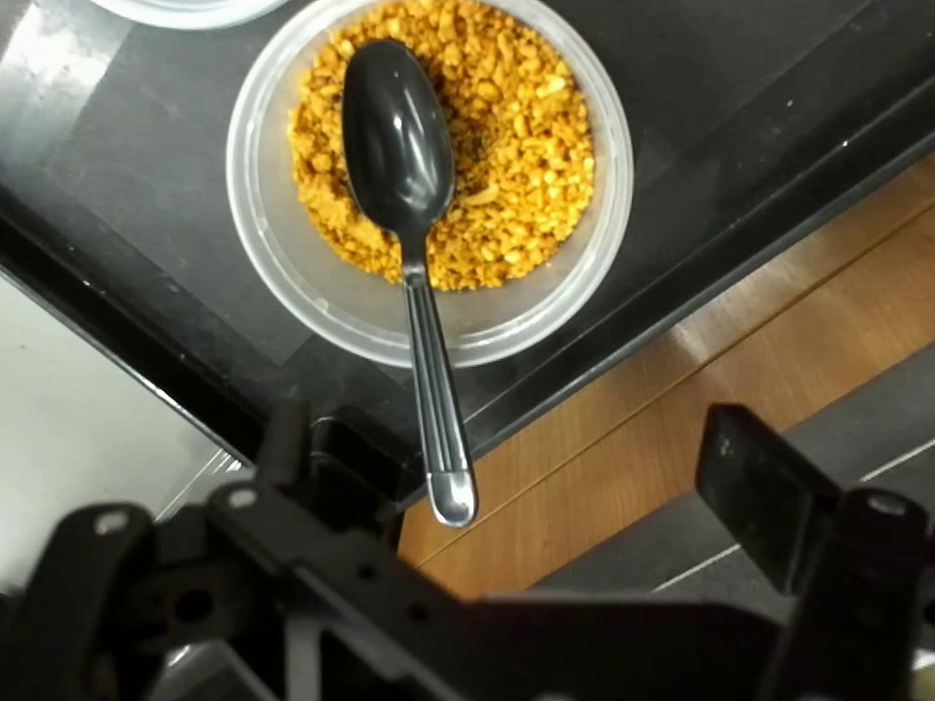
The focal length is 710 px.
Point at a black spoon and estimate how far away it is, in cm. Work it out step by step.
Location: (422, 301)
Endpoints: (374, 42), (474, 518)
Size in pixels = √((474 - 374)² + (518 - 42)²) = 486 px
Real size ≈ 15.2 cm
Depth = focal length × real size / size in pixels = 710 × 15.2 / 486 = 22.2 cm
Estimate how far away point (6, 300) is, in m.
1.38
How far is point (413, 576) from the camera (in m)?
0.09
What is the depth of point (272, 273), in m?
0.24
